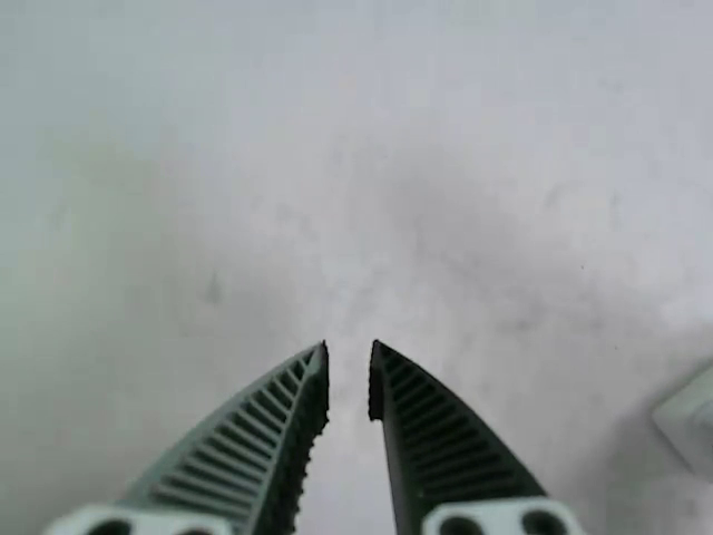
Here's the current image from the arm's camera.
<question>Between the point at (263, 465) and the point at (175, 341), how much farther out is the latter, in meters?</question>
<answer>about 0.091 metres</answer>
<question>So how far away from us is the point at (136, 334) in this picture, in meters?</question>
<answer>about 0.179 metres</answer>
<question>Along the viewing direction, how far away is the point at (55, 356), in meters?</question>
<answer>about 0.178 metres</answer>
